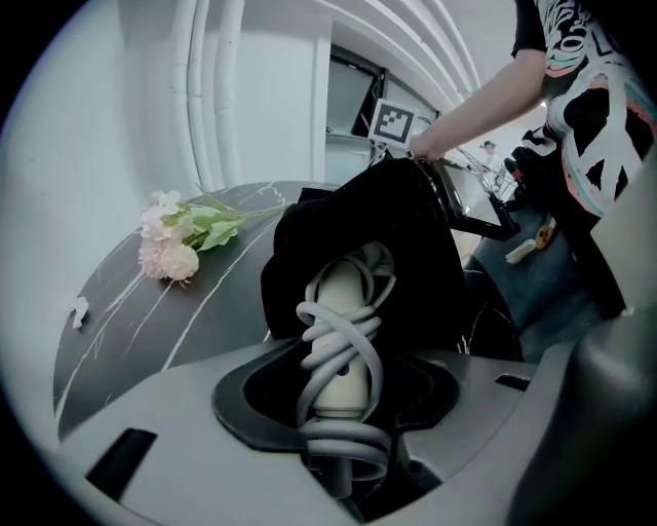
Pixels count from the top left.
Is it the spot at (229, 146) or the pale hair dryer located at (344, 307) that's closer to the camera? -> The pale hair dryer located at (344, 307) is nearer the lens.
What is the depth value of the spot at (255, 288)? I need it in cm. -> Roughly 15.6 cm.
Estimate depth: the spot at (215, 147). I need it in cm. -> About 46.9 cm.
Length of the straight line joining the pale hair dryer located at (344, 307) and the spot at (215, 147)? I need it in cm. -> That's roughly 80.2 cm.
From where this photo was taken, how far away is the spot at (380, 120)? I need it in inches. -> Looks like 7.1 in.
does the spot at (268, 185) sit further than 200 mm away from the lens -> yes
